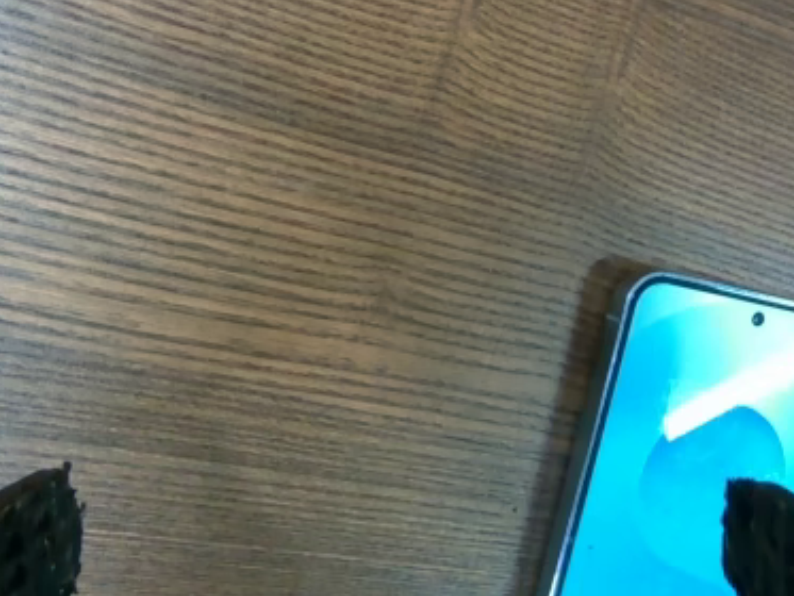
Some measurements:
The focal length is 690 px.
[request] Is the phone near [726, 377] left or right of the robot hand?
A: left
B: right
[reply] B
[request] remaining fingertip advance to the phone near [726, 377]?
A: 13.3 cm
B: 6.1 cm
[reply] B
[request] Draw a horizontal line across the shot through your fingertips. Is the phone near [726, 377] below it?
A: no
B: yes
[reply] A
